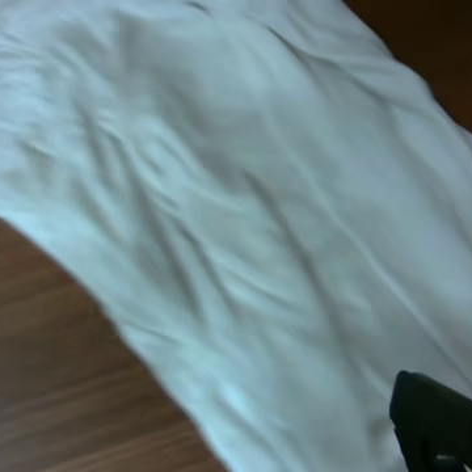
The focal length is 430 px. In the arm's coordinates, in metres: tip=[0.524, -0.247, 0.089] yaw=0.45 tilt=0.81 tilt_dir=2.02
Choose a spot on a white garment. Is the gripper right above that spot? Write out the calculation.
White garment: at (310, 247)
Where the gripper would land: (198, 397)
Gap right in the picture ≈ 0.050 m
Gap up in the picture ≈ 0.065 m
Picture right, in the arm's axes = (cos(yaw), sin(yaw)) = (cos(0.45), sin(0.45)) = (0.900, 0.435)
Picture up, in the arm's axes = (-sin(yaw), cos(yaw)) = (-0.435, 0.900)
Move = gap right · picture right + gap up · picture up = 0.050 · (0.900, 0.435) + 0.065 · (-0.435, 0.900) = (0.017, 0.080) m
Goal = tip + move = (0.524, -0.247) + (0.017, 0.080) = (0.541, -0.167) m
Distance to move = √(0.017² + 0.080²) = 0.082 m
Lined up (within 0.02 m)? 0.082 ≥ 0.02, so no
